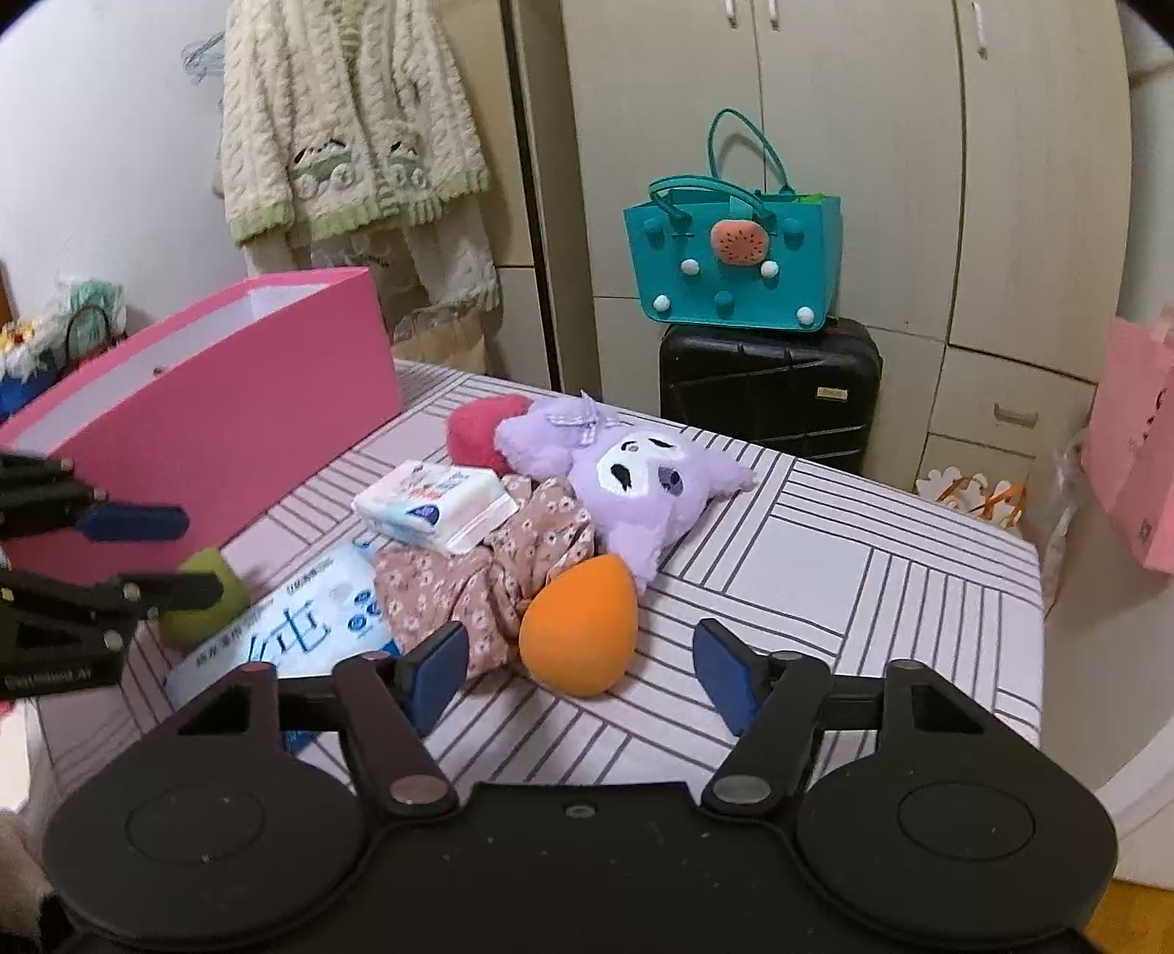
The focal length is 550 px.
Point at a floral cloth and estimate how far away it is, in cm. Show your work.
Location: (500, 566)
Endpoints: (393, 637), (590, 519)
Size in pixels = √((590 - 393)² + (637 - 519)²) = 230 px
Actual size ≈ 8.6 cm
Distance = focal length · actual size / size in pixels = 550 · 8.6 / 230 = 20.6 cm
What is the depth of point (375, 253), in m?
1.28
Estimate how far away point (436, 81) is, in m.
0.83
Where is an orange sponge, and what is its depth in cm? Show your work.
Location: (580, 624)
Endpoints: (578, 564), (578, 696)
Size in pixels = 696 - 564 = 132 px
Actual size ≈ 4.6 cm
Distance = focal length · actual size / size in pixels = 550 · 4.6 / 132 = 19.2 cm
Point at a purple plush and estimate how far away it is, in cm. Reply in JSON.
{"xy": [639, 470], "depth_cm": 23.3}
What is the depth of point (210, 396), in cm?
24.5
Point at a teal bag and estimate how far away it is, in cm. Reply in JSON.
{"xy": [734, 257], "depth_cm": 69.1}
